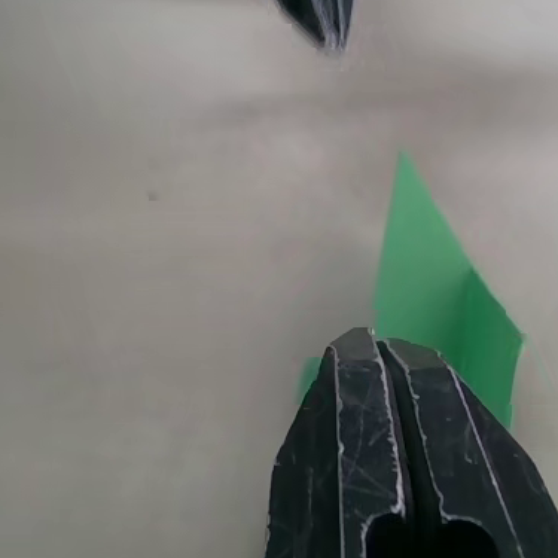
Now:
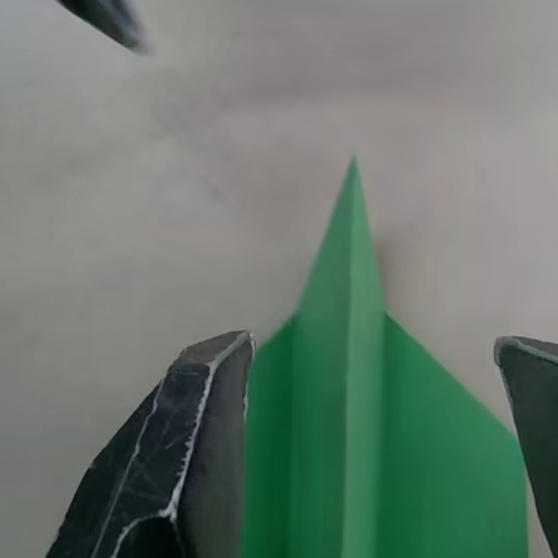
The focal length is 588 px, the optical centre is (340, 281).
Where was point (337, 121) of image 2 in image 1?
[463, 151]
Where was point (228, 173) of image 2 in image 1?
[375, 181]
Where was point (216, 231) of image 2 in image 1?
[365, 223]
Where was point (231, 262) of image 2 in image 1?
[376, 248]
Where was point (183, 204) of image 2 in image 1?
[339, 200]
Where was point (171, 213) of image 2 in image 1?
[329, 206]
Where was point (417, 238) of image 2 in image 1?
[529, 248]
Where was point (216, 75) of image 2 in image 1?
[367, 107]
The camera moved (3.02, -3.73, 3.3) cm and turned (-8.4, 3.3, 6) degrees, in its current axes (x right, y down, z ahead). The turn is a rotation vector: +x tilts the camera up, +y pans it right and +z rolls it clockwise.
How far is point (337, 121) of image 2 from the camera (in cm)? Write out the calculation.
Same point in image 1: (463, 151)
Lens distortion: small
Without the rotation = (463, 151) rotated by (8.4, -3.3, -6) degrees = (414, 48)
Parallax in x = 414 - 337 = 77 px
Pixels from centre = 414 - 340 = 74 px
Depth = (focal length · move right - pixels from centre · move ahead) / parallax = (588 · 3.02 - 74 · 3.3) / 77 = (1775.76 - 244.2) / 77 = 1531.56 / 77 = 19.9 cm
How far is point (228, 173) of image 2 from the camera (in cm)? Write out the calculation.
Same point in image 1: (375, 181)
Lens distortion: small
Without the rotation = (375, 181) rotated by (8.4, -3.3, -6) degrees = (326, 88)
Parallax in x = 326 - 228 = 98 px
Pixels from centre = 326 - 340 = -14 px
Depth = (focal length · move right - pixels from centre · move ahead) / parallax = (588 · 3.02 - (-14) · 3.3) / 98 = (1775.76 - (-46.2)) / 98 = 1821.96 / 98 = 18.6 cm
